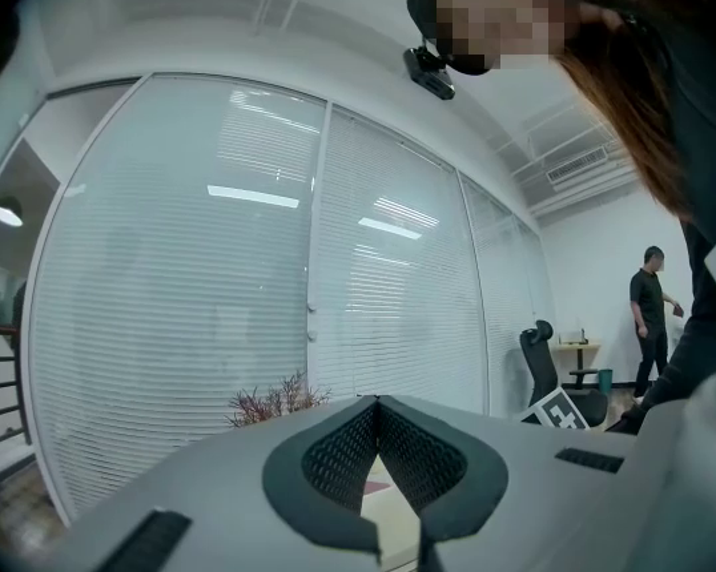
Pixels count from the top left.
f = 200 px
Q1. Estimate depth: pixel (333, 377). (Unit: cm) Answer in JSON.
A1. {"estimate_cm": 66.0}

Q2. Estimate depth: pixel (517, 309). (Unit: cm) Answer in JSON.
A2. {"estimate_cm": 143.5}

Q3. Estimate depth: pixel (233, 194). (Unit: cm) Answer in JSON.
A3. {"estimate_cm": 64.2}

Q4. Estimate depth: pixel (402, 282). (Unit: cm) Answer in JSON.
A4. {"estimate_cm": 89.5}

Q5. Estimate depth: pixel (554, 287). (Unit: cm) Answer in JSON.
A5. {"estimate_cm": 221.6}

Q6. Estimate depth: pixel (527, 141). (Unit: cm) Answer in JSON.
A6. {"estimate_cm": 186.8}

